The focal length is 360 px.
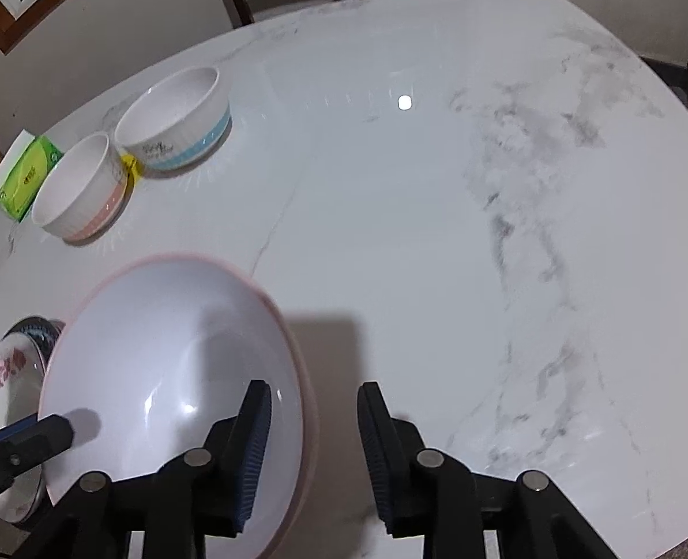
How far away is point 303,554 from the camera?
147 mm

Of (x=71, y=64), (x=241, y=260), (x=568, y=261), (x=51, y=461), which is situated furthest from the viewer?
(x=71, y=64)

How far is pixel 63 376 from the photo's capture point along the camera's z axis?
0.137m

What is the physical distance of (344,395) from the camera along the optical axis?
0.185m

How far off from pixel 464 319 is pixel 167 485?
0.170 metres

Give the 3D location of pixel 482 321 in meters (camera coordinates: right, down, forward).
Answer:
(0.079, 0.023, 0.189)

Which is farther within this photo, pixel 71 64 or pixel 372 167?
pixel 71 64

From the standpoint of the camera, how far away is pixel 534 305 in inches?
7.32

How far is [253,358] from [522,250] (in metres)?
0.171

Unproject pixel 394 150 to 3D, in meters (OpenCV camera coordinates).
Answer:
(0.040, -0.098, 0.257)

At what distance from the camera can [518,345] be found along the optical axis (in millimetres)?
178

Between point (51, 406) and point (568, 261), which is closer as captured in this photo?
point (51, 406)

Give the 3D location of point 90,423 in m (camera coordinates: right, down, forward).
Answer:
(-0.134, 0.076, 0.142)

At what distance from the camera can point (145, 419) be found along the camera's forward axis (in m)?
0.169

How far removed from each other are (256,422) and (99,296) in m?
0.121

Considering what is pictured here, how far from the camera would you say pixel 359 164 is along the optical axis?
0.257 meters

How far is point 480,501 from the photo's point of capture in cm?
6.5

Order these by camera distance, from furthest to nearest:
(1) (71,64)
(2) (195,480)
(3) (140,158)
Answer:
1. (1) (71,64)
2. (3) (140,158)
3. (2) (195,480)

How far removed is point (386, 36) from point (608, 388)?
41.4 centimetres

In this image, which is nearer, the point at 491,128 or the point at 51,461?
the point at 51,461

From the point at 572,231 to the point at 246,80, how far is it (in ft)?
1.208

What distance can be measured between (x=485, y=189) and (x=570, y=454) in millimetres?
176

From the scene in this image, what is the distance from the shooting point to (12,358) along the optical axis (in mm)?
215
